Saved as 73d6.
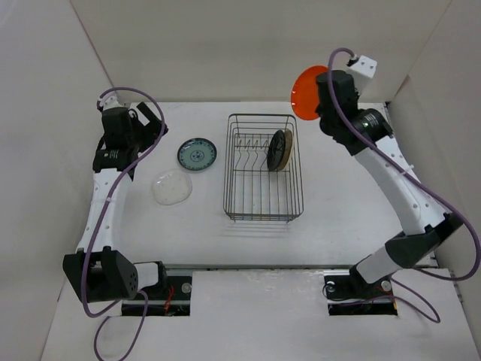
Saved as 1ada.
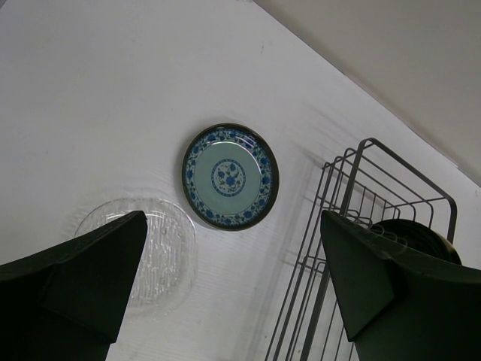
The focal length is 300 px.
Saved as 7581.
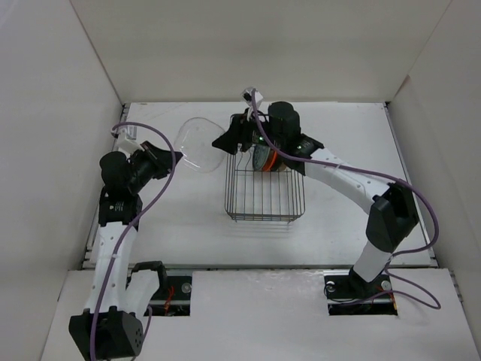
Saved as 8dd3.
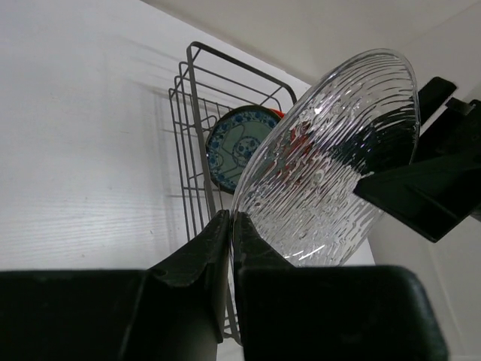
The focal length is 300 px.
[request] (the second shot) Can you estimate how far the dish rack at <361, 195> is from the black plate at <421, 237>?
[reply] 12.6 centimeters.
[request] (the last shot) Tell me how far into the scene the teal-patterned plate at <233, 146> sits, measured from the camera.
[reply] 48.8 centimeters.
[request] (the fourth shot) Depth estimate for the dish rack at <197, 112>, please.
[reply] 37.6 centimeters.
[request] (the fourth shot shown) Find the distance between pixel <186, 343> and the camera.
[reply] 6.1 centimeters.
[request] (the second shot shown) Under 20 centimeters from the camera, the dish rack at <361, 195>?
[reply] No.
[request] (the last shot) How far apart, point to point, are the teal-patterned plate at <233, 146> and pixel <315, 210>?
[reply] 31.0 centimeters.
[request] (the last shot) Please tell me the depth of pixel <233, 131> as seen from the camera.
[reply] 49.0 centimeters.
